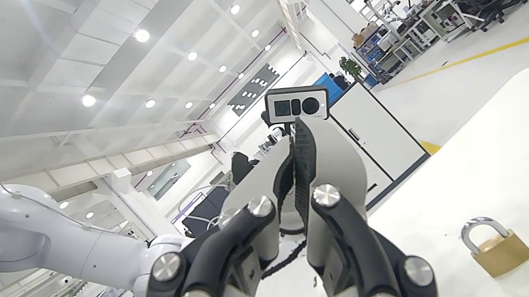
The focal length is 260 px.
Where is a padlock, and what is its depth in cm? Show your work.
Location: (504, 252)
Opposite edges: (476, 261), (509, 229)
Size in pixels = √((509 − 476)² + (261 − 229)²) = 46 px
Actual size ≈ 4.5 cm
Distance = focal length × actual size / size in pixels = 260 × 4.5 / 46 = 25.4 cm
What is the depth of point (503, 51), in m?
2.656
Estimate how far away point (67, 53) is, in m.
2.829
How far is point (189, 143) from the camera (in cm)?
636.7
